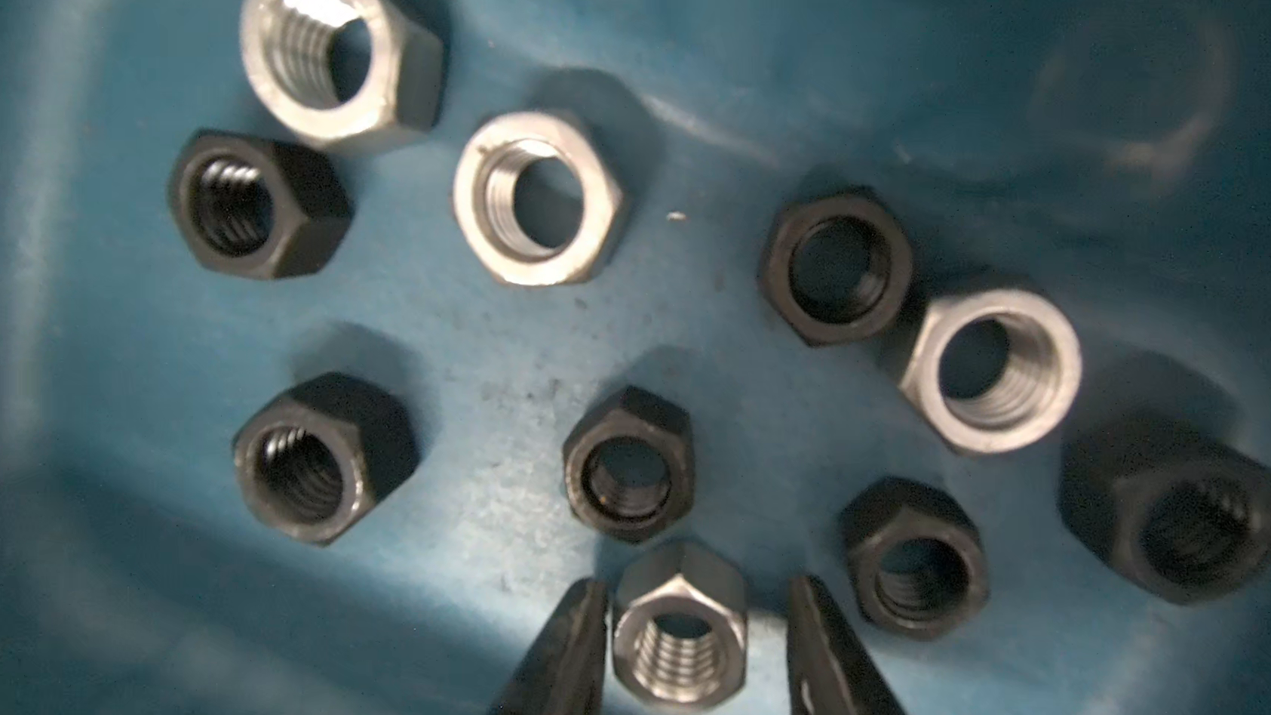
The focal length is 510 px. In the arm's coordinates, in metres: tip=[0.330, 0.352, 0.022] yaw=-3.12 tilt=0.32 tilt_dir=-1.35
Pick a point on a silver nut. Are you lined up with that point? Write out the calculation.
Silver nut: at (681, 636)
Going straight down, the gripper lands at: (699, 607)
Gap right in the picture ≈ -0.003 m
Gap up in the picture ≈ -0.007 m
Picture right, in the arm's axes = (cos(yaw), sin(yaw)) = (cos(-3.12), sin(-3.12)) = (-1.000, -0.022)
Picture up, in the arm's axes = (-sin(yaw), cos(yaw)) = (0.022, -1.000)
Move = gap right × picture right + gap up × picture up = -0.003 × (-1.000, -0.022) + (-0.007) × (0.022, -1.000) = (0.003, 0.007) m
Goal = tip + move = (0.330, 0.352) + (0.003, 0.007) = (0.333, 0.359) m
Length of the move = √(0.003² + 0.007²) = 0.008 m
Lined up (within 0.02 m)? 0.008 < 0.02, so yes
